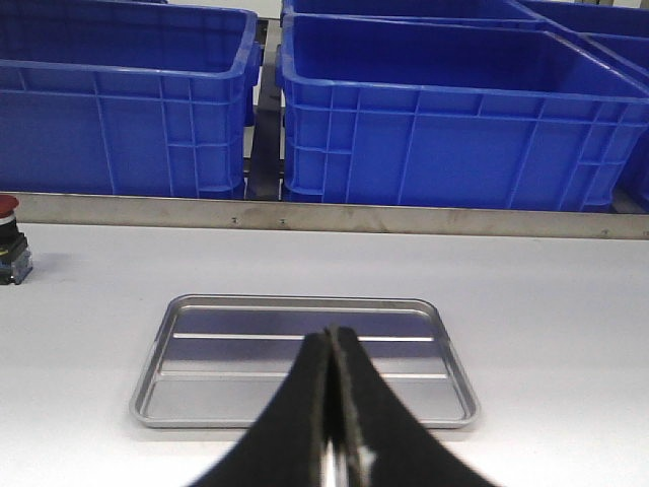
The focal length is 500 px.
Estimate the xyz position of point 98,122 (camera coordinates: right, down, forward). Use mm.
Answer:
(-233, -115, 527)

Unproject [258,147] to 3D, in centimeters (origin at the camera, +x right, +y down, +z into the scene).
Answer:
(-9.0, -11.9, 70.7)

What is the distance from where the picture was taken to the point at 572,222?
0.612 metres

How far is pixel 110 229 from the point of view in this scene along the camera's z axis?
1.869 feet

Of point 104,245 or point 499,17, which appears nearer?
point 104,245

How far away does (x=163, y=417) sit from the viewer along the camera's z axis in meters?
0.332

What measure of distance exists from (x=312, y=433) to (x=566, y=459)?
32.3 cm

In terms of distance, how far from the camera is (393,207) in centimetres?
59.3

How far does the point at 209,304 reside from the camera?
0.447 m

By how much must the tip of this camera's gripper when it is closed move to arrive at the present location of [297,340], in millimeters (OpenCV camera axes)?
(-23, 58, 296)

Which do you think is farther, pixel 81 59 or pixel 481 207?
pixel 81 59

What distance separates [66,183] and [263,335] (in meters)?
0.316

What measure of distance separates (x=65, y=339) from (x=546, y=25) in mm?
808

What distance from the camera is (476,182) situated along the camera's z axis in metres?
0.590

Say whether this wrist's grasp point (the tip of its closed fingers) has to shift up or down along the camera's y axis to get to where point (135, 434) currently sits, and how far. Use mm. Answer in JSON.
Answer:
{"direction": "down", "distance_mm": 98}

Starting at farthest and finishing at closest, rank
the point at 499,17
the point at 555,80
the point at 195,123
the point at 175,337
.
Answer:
the point at 499,17 > the point at 555,80 > the point at 195,123 > the point at 175,337

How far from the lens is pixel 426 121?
542 mm

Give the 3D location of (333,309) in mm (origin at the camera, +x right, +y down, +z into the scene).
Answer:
(11, 71, 452)

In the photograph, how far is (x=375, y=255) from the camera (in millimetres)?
553

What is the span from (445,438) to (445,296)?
0.573 ft

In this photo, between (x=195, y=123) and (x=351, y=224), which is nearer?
(x=195, y=123)

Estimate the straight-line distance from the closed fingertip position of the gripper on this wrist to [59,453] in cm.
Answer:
26.9

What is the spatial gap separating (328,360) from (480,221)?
54.5cm

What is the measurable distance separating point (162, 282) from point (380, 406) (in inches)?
17.01

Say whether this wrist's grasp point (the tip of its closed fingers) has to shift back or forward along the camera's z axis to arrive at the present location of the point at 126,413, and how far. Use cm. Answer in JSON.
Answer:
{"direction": "forward", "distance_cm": 22.1}

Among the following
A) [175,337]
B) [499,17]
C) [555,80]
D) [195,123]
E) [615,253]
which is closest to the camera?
[175,337]

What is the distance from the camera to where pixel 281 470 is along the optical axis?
2.54 inches
